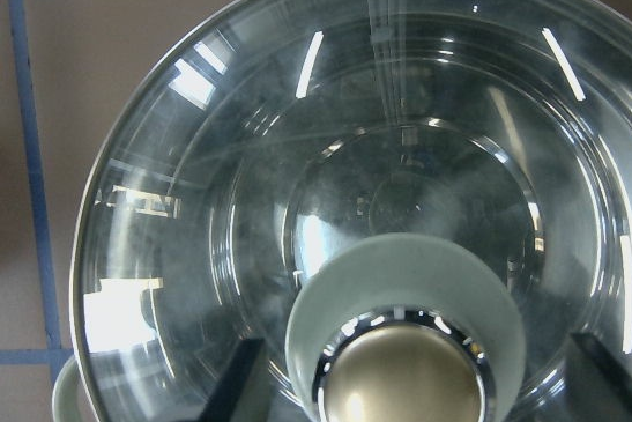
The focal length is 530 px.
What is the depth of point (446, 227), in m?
0.275
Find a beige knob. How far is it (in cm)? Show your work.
Location: (401, 379)
Edge pixels: (327, 378), (476, 378)
Size in pixels = 476 − 327 = 149 px
True size ≈ 3.7 cm
Distance from the camera = focal length × true size ÷ size in pixels = 530 × 3.7 ÷ 149 = 13.2 cm
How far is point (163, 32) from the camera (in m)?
0.325
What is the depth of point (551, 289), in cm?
26.6
